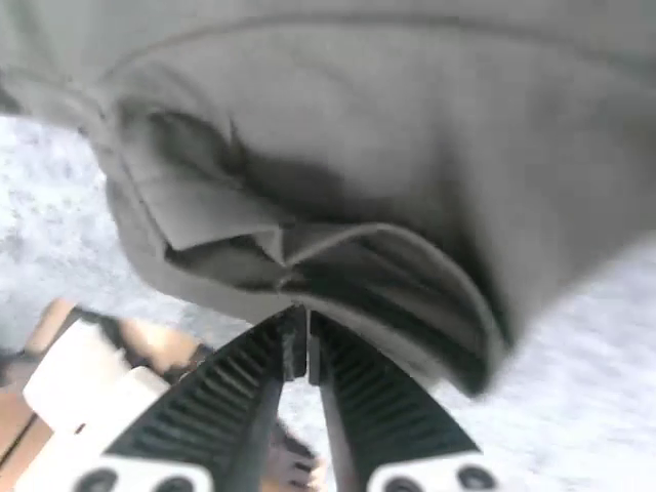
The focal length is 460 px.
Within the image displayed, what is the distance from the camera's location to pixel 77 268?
0.170 m

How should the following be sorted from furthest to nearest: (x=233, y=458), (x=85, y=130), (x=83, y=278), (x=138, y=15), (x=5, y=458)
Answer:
(x=5, y=458) → (x=83, y=278) → (x=85, y=130) → (x=138, y=15) → (x=233, y=458)

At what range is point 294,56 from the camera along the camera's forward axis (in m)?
0.100

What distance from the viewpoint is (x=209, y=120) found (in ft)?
0.369

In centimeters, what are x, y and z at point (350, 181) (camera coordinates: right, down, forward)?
(0.3, -1.6, 11.4)

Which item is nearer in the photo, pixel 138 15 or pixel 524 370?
pixel 138 15

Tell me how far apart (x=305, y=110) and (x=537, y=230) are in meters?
0.060

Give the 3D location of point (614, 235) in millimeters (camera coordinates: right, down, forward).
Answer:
(66, -3, 112)

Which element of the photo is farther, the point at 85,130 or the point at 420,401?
the point at 85,130

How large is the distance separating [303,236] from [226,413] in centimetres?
4.7

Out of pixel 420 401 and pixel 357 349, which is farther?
pixel 357 349

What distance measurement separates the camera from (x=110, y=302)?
17.6 cm

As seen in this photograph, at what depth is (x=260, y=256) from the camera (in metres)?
0.132

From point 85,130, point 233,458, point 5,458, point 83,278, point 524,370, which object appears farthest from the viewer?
point 5,458

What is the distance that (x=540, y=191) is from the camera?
4.14 inches

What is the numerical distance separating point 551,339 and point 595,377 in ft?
0.069

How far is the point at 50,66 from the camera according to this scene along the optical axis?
0.112 m

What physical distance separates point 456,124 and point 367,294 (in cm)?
5.2

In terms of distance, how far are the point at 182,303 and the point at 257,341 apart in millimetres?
64

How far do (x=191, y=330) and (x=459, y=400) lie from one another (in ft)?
0.335

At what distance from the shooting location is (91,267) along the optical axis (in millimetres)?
168

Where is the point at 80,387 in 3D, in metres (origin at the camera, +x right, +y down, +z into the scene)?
(-0.107, 0.059, 0.192)

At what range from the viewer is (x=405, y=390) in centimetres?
9.9
